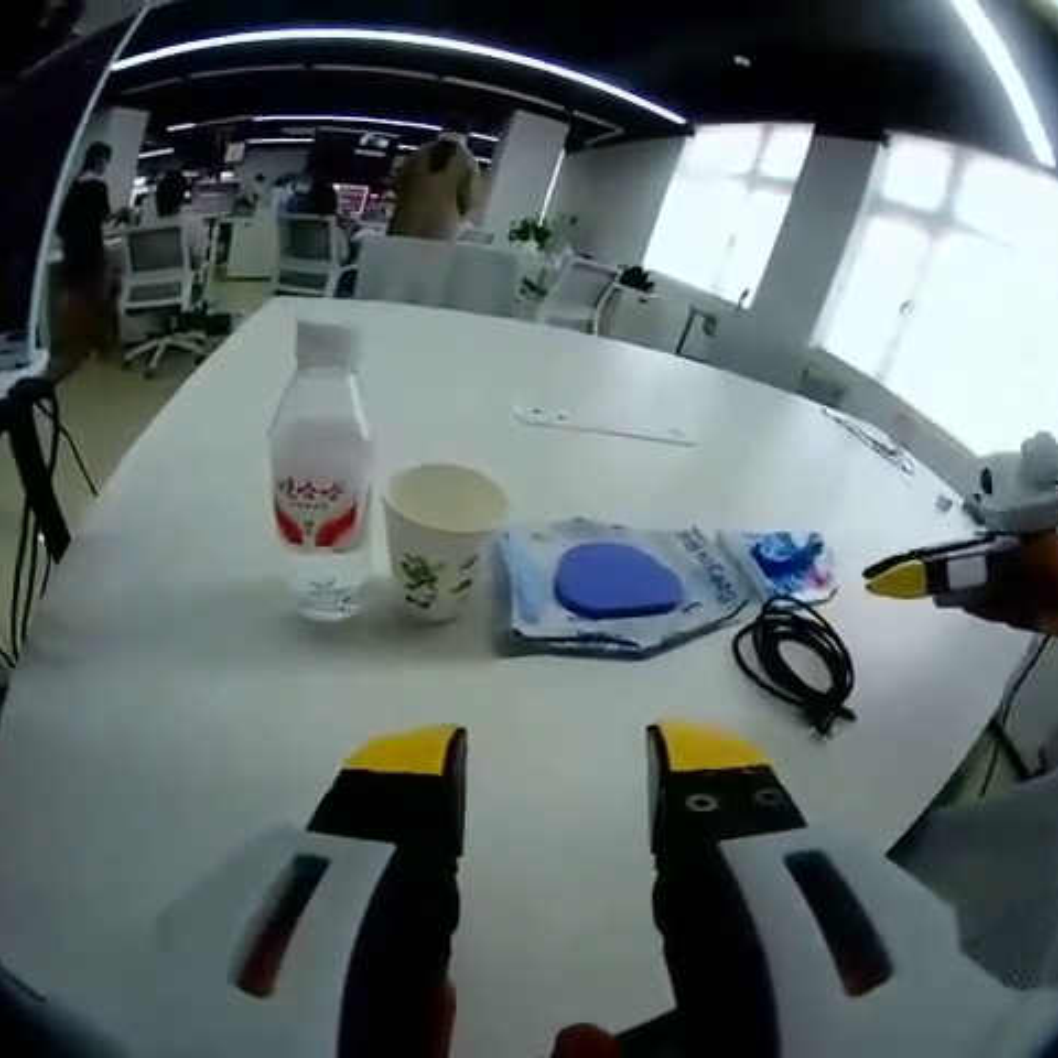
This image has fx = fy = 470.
**With respect to the bottle, where is the cup in depth from the camera: closer or farther?
1. closer 2. farther**
2. farther

**Left or right: in which direction does the bottle need to move to be horizontally centred, with the camera kept still?
1. right 2. left**
1. right

**At a 0.03 meters opening, is the cup too wide for the gripper fingers?
1. Yes 2. No**
1. Yes

